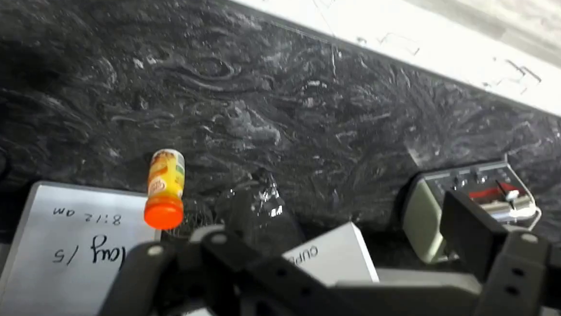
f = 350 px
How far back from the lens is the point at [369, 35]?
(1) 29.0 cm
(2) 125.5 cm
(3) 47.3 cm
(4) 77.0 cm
4
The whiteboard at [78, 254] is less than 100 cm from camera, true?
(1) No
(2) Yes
2
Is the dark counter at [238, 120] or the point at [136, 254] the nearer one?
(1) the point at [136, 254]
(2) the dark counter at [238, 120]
1
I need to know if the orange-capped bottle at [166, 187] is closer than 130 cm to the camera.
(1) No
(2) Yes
2
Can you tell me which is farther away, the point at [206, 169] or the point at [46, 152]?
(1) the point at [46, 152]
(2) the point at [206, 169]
2
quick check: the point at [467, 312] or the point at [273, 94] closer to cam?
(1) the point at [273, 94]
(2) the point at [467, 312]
2
